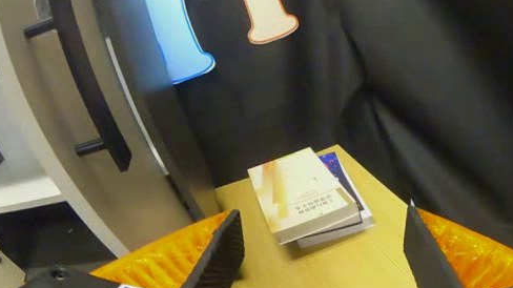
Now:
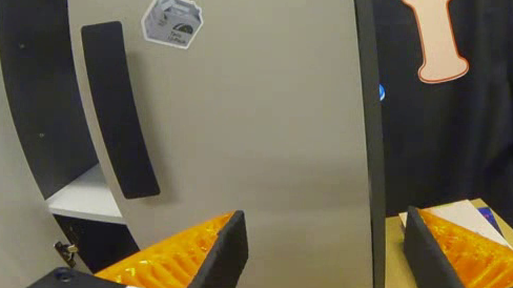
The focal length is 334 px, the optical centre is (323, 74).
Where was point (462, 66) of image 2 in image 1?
[291, 23]
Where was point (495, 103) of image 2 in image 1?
[336, 51]
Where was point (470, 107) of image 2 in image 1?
[313, 58]
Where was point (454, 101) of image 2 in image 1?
[294, 55]
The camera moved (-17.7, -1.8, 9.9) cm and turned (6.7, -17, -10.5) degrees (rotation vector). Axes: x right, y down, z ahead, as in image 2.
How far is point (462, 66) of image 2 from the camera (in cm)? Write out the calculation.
Same point in image 1: (291, 23)
Lens distortion: too large to triangulate
Estimated depth ≈ 95.5 cm
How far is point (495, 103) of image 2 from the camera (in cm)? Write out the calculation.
Same point in image 1: (336, 51)
Lens distortion: too large to triangulate
Estimated depth ≈ 96.2 cm
